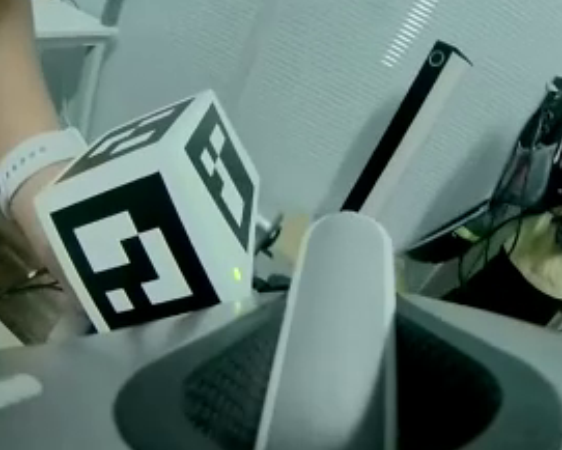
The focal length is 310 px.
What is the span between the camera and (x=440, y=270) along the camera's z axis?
1390mm

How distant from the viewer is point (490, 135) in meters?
1.011

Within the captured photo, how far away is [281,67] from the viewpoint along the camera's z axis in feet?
3.524

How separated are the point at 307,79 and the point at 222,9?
42.3cm

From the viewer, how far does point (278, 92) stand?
44.24 inches

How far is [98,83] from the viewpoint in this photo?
1225 millimetres

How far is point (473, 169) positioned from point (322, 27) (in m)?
0.820

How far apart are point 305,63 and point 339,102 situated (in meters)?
0.196

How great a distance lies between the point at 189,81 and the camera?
1.159 meters

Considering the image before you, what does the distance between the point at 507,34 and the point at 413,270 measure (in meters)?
1.106

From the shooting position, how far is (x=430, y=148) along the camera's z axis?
1091 millimetres

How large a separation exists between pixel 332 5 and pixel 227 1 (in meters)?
0.399

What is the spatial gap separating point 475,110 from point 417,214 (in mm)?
490

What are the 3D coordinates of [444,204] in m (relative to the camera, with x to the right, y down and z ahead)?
(0.672, -0.063, 1.193)

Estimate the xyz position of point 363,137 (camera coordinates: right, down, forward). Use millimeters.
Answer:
(317, -330, 1147)

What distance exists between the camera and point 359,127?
1129 mm

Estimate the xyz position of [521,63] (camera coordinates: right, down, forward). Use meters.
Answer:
(0.891, -0.566, 0.843)

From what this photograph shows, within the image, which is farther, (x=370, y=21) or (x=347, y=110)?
(x=347, y=110)

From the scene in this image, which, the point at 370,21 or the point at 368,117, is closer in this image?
the point at 370,21

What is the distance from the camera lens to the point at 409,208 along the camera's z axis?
4.050ft
